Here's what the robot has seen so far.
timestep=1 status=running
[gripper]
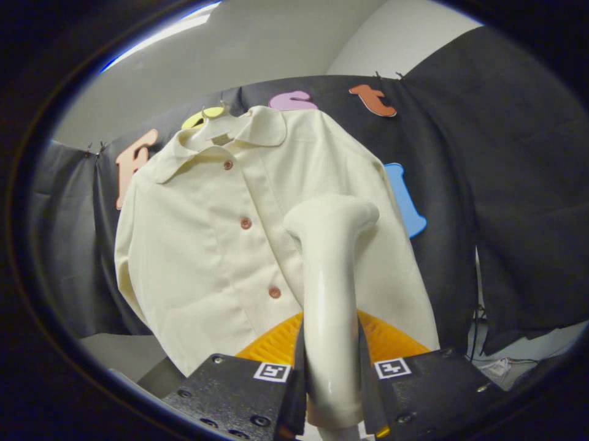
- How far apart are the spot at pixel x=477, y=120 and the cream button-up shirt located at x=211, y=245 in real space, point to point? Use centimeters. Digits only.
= 105.1
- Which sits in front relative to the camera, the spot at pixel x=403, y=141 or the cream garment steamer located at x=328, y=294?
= cream garment steamer located at x=328, y=294
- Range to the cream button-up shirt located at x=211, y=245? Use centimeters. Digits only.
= 23.3
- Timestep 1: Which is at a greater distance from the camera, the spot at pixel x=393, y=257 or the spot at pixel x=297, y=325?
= spot at pixel x=393, y=257
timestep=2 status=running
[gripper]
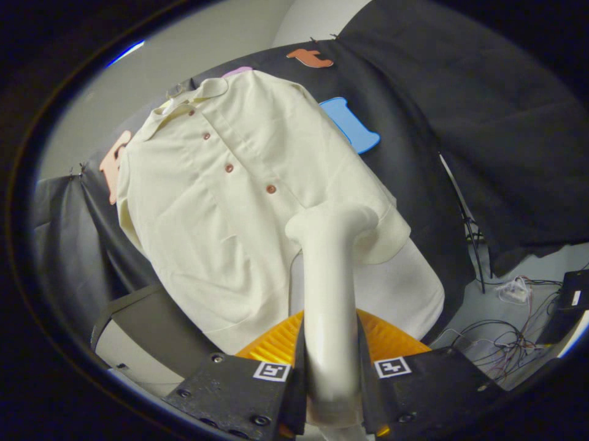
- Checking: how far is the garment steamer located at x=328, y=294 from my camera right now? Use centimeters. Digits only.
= 11.5
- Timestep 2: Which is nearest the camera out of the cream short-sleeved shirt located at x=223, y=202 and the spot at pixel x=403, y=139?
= cream short-sleeved shirt located at x=223, y=202
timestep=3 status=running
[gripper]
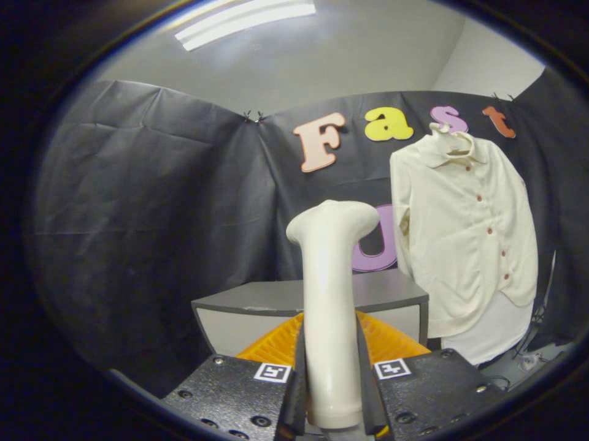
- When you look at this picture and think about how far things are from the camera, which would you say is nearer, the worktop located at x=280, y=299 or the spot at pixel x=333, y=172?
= worktop located at x=280, y=299
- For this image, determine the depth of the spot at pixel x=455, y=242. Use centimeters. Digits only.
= 35.5
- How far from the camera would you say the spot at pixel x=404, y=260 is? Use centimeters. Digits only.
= 44.2
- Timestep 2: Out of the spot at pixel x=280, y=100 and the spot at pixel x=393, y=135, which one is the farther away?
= spot at pixel x=393, y=135
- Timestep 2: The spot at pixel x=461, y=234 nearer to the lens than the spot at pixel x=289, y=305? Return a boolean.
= false
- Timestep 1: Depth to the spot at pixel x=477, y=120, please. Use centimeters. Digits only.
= 48.2
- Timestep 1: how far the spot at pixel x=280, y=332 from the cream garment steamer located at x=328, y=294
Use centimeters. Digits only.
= 4.2
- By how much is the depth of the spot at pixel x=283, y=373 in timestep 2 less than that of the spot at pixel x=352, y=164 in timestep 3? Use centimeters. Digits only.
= 79.3
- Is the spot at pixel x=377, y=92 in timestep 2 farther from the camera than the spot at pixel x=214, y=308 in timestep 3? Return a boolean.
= true
